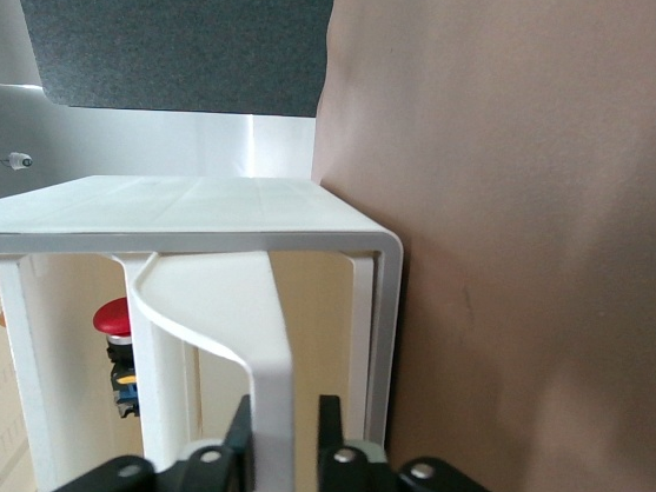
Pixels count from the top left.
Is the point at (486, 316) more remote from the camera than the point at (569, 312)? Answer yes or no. Yes.
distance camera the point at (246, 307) ~18.1 cm.
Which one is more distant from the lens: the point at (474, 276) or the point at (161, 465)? The point at (161, 465).
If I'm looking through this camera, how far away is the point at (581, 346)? ~13.0 cm.
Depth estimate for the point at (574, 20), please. ~13.8 cm.
